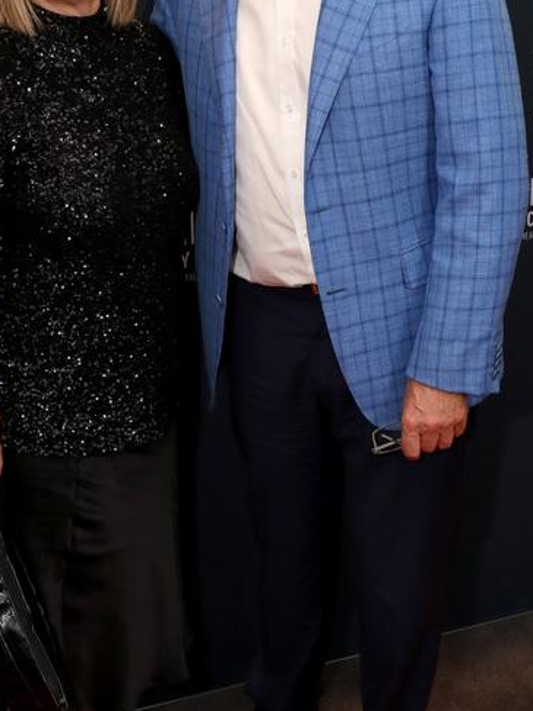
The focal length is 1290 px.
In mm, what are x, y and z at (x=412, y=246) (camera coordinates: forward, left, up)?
(2109, -239, 180)

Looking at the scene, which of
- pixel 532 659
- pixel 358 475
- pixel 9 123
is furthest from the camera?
pixel 532 659

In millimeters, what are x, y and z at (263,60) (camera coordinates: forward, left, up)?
(2106, 5, 487)

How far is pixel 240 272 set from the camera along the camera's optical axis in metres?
2.29

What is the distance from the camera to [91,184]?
76.9 inches

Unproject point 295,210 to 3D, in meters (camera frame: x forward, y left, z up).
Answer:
(2.12, -0.05, 0.24)

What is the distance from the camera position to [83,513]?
2130 mm

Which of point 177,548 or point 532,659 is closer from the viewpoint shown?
point 177,548

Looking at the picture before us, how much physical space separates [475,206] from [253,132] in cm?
39

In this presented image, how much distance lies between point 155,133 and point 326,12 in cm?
33

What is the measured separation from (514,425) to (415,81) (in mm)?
1403

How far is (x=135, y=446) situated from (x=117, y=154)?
1.59 feet

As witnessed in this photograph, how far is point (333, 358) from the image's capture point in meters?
2.20

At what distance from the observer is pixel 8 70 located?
6.29 feet

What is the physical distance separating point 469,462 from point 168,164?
55.6 inches

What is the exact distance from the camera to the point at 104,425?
2.10 meters

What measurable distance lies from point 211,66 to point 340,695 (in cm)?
155

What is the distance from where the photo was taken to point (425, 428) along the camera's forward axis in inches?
83.6

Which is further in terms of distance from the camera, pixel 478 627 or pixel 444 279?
pixel 478 627

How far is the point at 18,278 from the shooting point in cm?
199

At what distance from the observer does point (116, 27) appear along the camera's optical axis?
2087mm

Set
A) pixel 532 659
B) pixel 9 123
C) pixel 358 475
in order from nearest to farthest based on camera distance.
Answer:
pixel 9 123, pixel 358 475, pixel 532 659
